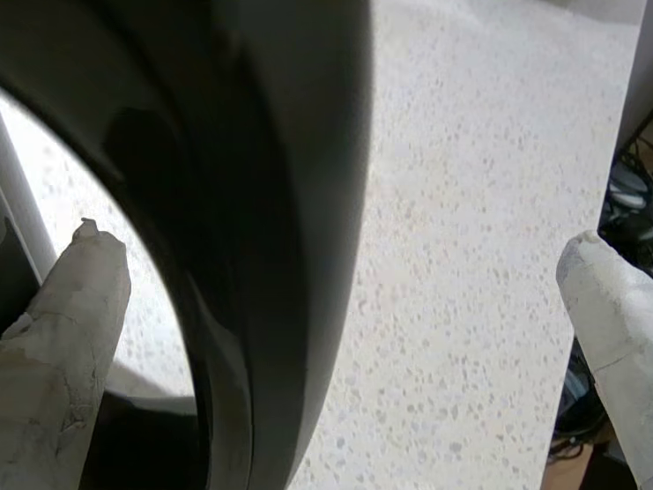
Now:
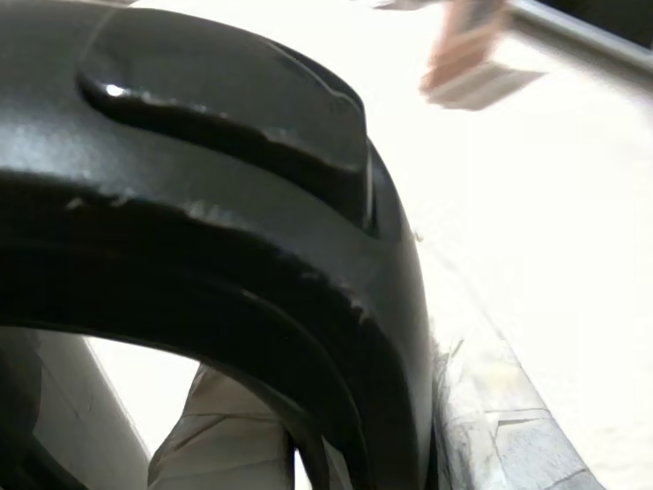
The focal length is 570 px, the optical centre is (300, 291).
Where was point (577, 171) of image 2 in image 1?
[394, 55]
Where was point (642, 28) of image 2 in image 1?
out of view
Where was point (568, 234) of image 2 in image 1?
[389, 126]
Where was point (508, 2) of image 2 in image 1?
out of view
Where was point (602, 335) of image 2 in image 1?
[440, 241]
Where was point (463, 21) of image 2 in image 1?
out of view
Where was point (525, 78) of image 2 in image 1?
out of view
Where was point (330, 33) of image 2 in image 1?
out of view
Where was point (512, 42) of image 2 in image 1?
out of view
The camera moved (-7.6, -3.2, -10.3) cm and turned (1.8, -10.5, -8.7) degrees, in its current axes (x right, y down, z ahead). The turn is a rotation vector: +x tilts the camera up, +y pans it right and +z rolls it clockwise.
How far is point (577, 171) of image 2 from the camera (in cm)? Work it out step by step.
In image 1: (394, 55)
Lens distortion: small
Without the rotation = (394, 55) rotated by (-1.8, 10.5, 8.7) degrees = (539, 89)
Disparity in y = 89 − 171 = -82 px
Pixels from centre = 89 − 291 = -202 px
Depth = (focal length × move down − pixels from centre × move ahead) ÷ disparity = (570 × (-3.2) − (-202) × (-10.3)) ÷ (-82) = (-1824 − 2080.6) ÷ (-82) = -3904.6 ÷ (-82) = 47.6 cm
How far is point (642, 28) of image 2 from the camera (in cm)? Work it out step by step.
In image 1: out of view, so can't triangulate
Depth ≈ 50.7 cm
